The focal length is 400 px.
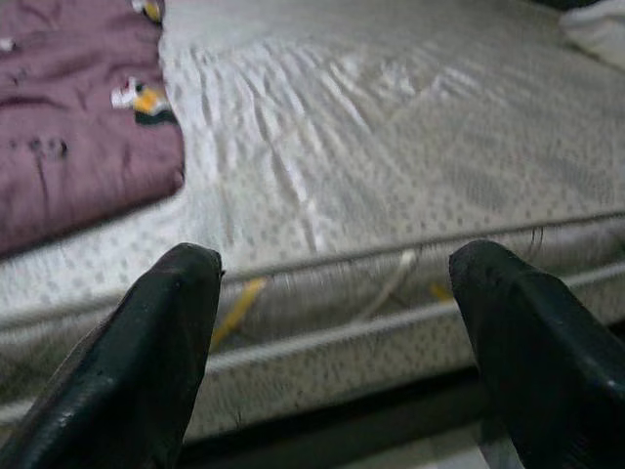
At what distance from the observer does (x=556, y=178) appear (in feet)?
1.603

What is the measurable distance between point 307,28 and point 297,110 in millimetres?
442

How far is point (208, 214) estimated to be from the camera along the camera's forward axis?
389mm

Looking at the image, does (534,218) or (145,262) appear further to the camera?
(534,218)

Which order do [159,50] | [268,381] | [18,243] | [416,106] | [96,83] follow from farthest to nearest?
[159,50] → [416,106] → [96,83] → [268,381] → [18,243]

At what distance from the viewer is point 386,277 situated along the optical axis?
14.30 inches

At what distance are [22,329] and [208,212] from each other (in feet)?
0.572

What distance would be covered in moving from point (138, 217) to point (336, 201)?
19.6cm

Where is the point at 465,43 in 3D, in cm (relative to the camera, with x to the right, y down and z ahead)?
(35.1, -43.3, 91.6)

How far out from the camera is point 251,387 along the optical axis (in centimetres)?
37.8

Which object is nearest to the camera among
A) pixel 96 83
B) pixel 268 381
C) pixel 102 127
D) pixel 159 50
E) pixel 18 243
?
pixel 18 243

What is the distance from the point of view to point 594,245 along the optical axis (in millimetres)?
431

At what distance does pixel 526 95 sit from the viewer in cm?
69.2

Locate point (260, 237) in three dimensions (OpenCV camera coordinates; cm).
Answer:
(-4.9, 0.6, 37.0)

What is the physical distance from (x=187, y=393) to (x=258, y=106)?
1.819ft

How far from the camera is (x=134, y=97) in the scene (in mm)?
526

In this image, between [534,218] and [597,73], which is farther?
[597,73]

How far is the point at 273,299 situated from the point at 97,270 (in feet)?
0.482

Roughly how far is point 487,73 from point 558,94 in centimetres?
12.9

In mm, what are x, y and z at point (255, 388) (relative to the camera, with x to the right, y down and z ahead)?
(-56, 151, 382)

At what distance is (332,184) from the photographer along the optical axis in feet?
1.457

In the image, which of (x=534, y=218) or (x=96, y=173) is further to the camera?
(x=534, y=218)

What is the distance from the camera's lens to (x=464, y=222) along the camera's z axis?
16.13 inches
